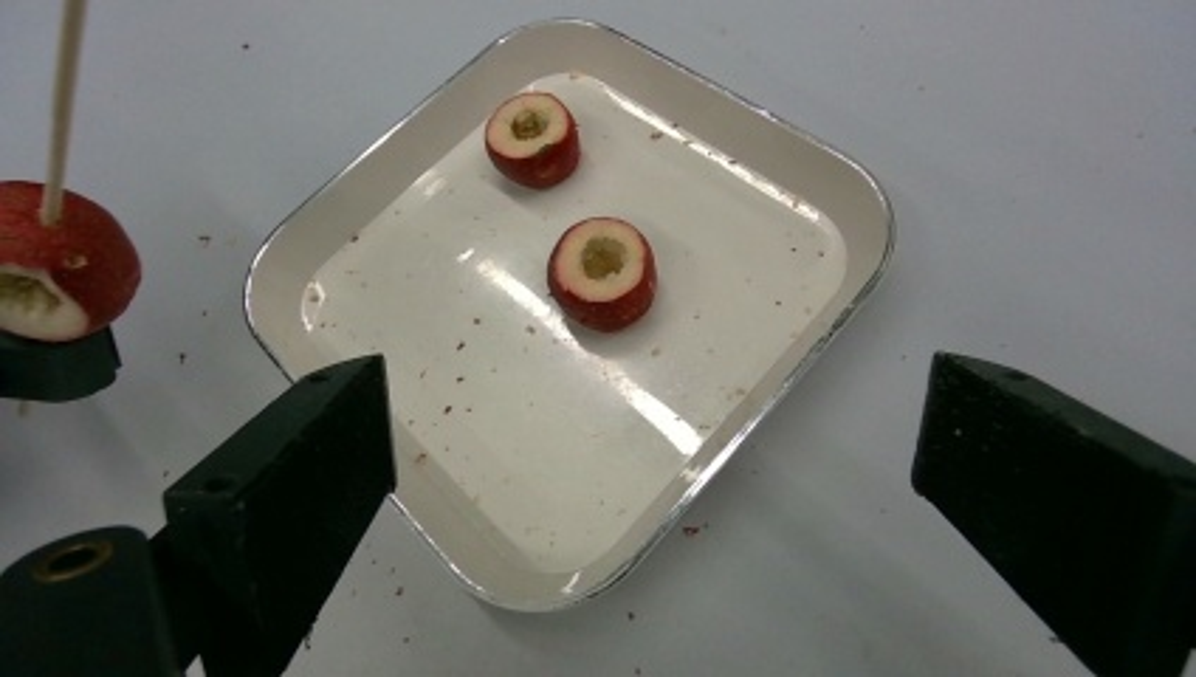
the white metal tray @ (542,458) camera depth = 7 inches.
